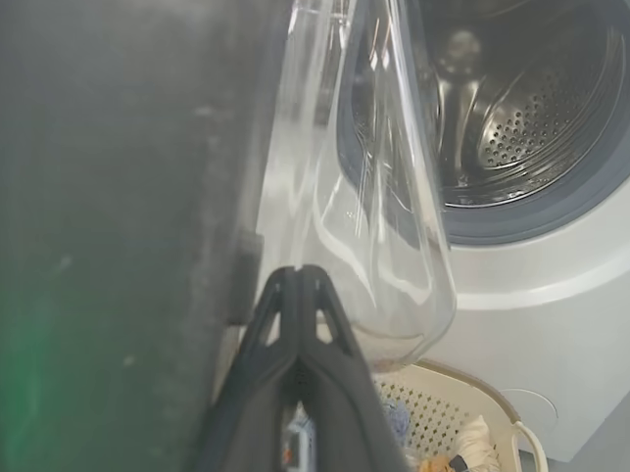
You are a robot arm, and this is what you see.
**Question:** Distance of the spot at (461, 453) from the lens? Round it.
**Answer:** 0.52 m

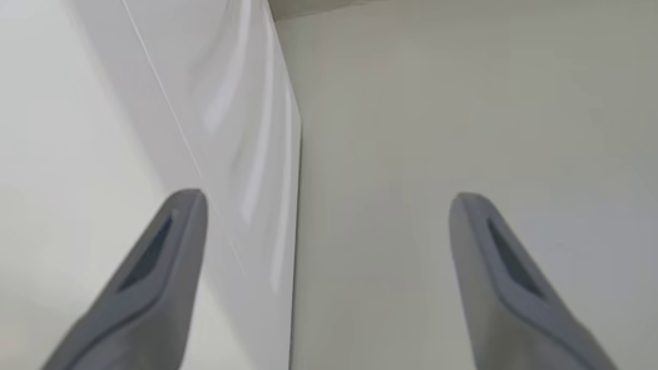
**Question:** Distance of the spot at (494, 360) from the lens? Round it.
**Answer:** 0.09 m

